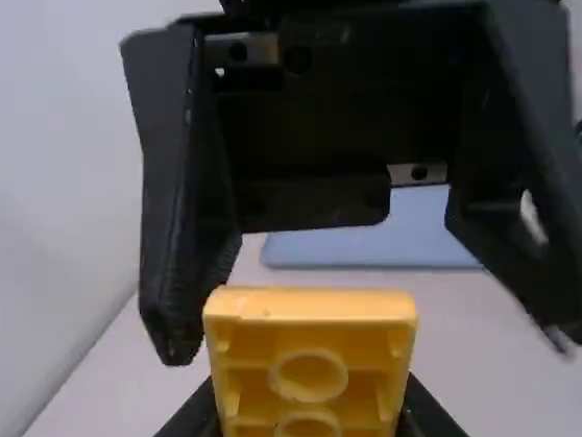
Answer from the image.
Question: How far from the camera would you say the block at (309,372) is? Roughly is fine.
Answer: 7 centimeters.

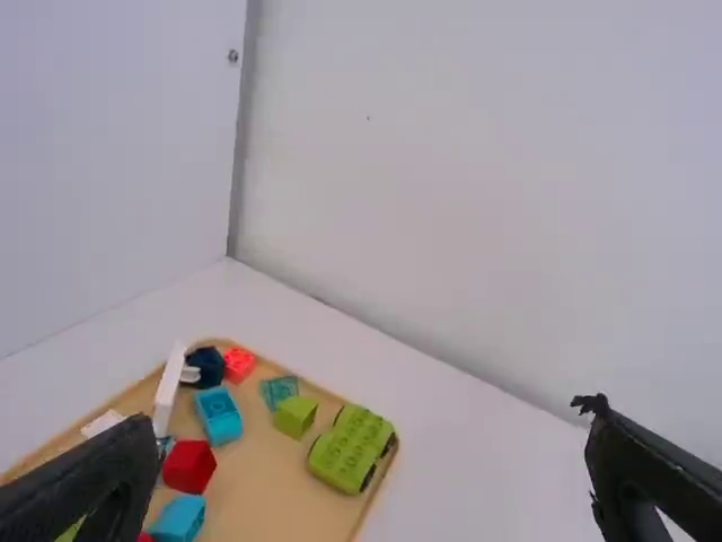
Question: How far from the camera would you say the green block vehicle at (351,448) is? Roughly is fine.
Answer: 43 centimeters.

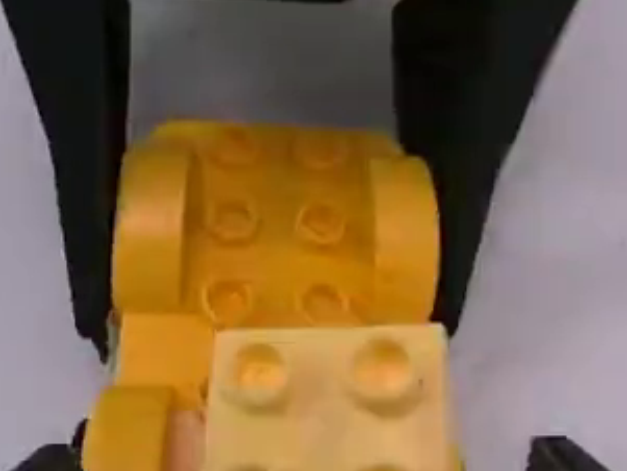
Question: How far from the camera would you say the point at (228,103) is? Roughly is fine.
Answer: 19 centimeters.

